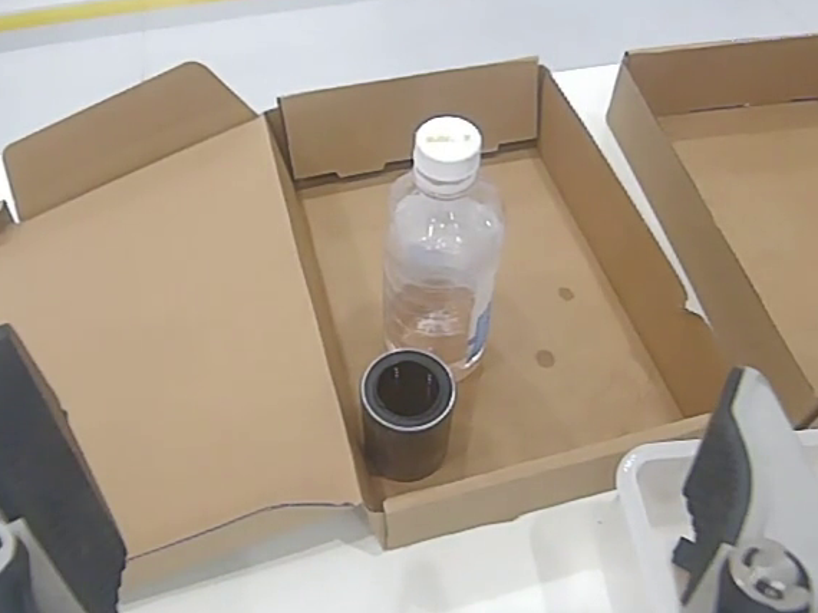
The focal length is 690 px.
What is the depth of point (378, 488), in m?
0.406
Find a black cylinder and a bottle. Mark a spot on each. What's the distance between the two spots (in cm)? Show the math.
Black cylinder: pixel (409, 392), depth ≈ 38.6 cm
Bottle: pixel (441, 208), depth ≈ 32.8 cm
Difference in the image plane ≈ 9.3 cm
Depth difference = 38.6 - 32.8 = 5.8 cm
Distance = √(difference in the image plane² + depth difference²) = √(9.3² + 5.8²) = 11.0 cm
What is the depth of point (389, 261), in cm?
36.4
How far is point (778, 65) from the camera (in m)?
0.565
